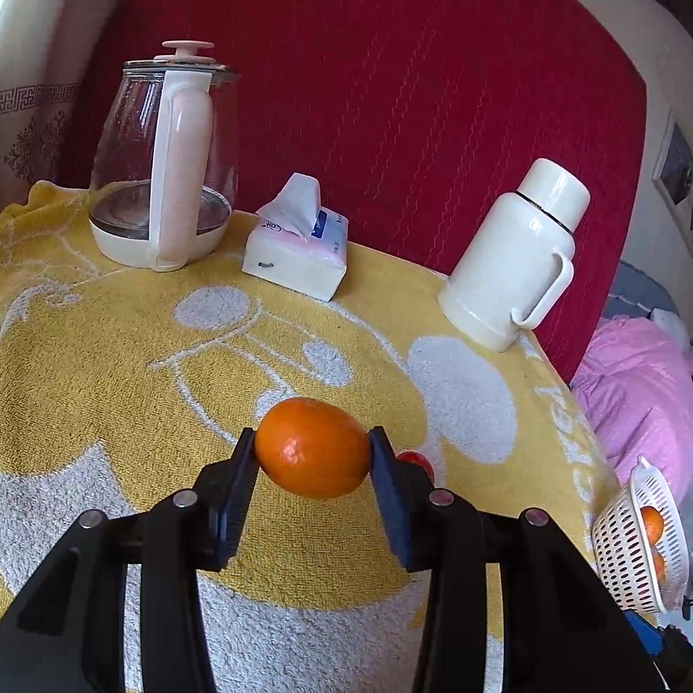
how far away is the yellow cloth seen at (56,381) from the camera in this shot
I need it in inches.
about 6.0 inches
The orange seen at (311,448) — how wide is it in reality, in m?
about 0.041 meters
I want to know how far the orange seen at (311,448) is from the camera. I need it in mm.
about 101 millimeters
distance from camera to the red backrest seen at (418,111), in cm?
about 57.7 centimeters
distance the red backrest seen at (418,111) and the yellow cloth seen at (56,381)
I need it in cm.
about 81.3 centimeters
